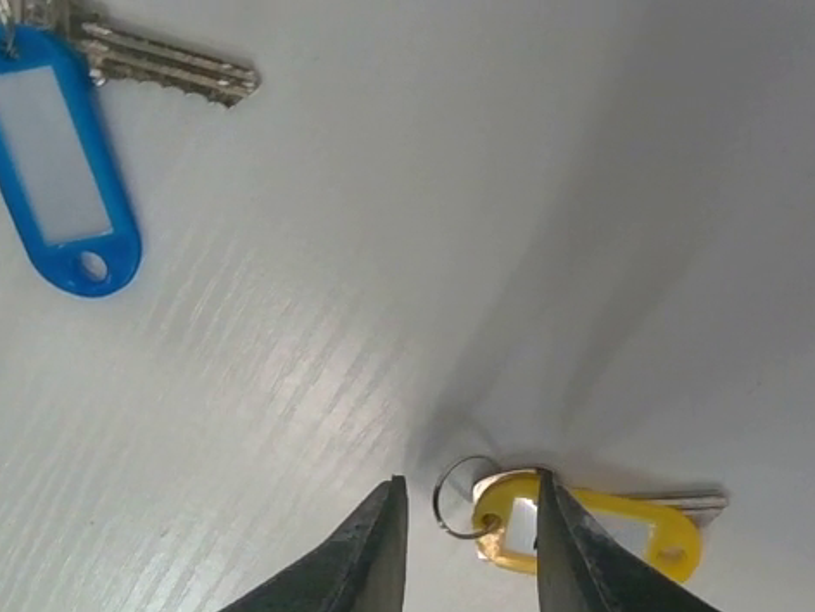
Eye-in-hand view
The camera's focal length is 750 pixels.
1. After mirroring the image horizontally, which of the two has the smaller x coordinate, the yellow key at (x=655, y=540) or the blue key at (x=50, y=156)?
The yellow key.
2. If you removed whichever of the blue key at (x=50, y=156) or the yellow key at (x=655, y=540) is further left in the image, which would remain?
The yellow key.
3. Reading the photo row by row from the top, which of the blue key at (x=50, y=156) or the yellow key at (x=655, y=540) would you reach first?
The blue key.
